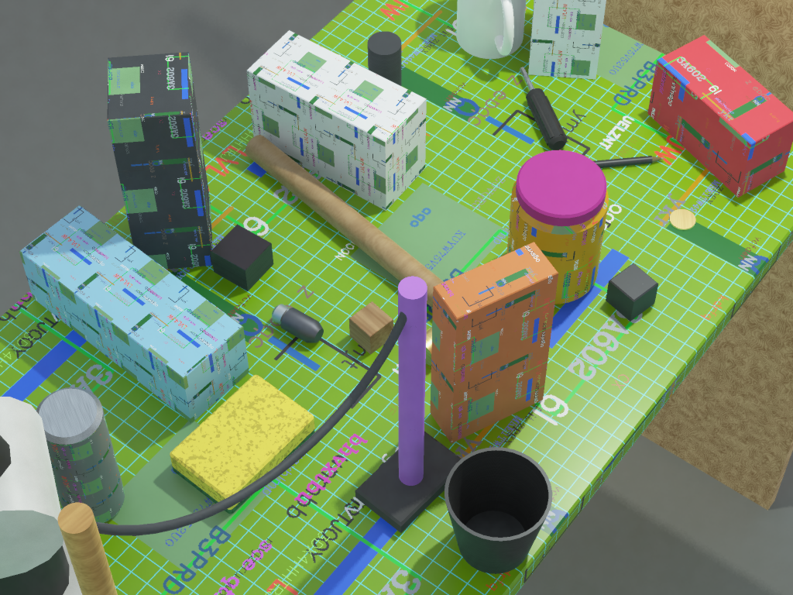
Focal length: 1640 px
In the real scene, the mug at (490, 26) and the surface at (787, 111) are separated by thirty-one centimetres, point to point.
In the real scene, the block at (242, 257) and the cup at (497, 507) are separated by thirty-three centimetres, point to point.
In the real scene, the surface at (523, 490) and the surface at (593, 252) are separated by twenty-four centimetres, point to point.
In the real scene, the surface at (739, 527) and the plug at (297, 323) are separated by one hundred ten centimetres, point to point.
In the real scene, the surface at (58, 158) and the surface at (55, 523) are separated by one hundred seventy centimetres, point to point.
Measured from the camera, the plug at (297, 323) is one hundred forty-six centimetres away.
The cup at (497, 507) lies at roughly one hundred thirty-six centimetres from the camera.
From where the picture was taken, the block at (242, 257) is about one hundred forty-nine centimetres away.
